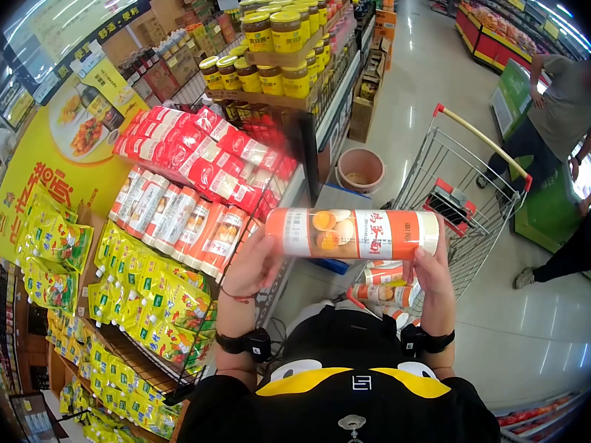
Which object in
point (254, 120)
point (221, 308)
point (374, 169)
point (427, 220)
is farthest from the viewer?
point (374, 169)

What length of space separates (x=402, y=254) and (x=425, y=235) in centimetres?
4.1

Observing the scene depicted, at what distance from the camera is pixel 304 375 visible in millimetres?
227

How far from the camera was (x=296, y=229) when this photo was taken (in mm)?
302

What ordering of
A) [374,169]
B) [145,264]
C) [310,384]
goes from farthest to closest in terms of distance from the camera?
[374,169]
[145,264]
[310,384]

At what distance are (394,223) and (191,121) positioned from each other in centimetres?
72.8

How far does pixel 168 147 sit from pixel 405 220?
0.75m

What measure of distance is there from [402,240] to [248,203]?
1.799 ft

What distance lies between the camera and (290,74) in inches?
23.88

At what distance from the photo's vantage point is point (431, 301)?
0.31m

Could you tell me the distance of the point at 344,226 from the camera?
29.1 cm

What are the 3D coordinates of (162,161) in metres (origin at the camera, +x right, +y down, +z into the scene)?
(-0.456, -0.208, 0.661)

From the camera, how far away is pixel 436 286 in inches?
11.00

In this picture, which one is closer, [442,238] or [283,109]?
[442,238]

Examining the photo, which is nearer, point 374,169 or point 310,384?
point 310,384

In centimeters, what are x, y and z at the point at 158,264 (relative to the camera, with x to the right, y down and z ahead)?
(-44.4, 14.0, 63.1)

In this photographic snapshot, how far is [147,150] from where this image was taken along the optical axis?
66.1 cm

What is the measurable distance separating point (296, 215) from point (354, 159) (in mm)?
1340

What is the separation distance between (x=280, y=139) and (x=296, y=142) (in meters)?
0.06

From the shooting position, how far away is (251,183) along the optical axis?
799mm

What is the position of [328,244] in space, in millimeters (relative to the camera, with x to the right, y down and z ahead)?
(43, 30, 295)

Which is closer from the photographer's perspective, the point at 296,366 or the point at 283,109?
the point at 296,366

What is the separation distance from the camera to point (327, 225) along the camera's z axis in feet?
0.97
